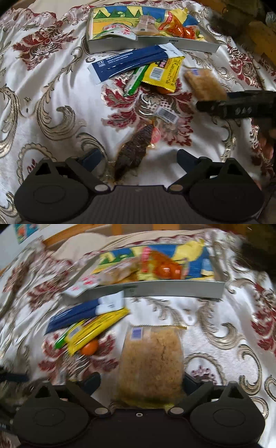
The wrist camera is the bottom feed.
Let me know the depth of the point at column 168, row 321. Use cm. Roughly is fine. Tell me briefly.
Its depth is about 18 centimeters.

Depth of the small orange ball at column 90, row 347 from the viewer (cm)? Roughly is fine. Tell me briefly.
18 centimeters from the camera.

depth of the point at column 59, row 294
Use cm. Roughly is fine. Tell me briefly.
Depth: 29 centimeters.

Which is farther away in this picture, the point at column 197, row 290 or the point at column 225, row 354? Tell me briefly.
the point at column 197, row 290

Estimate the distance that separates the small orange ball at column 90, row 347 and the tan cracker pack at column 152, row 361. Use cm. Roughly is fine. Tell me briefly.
Best guess: 10 centimeters.

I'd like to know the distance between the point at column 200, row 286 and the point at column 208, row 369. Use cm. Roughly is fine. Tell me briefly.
They're about 13 centimeters apart.

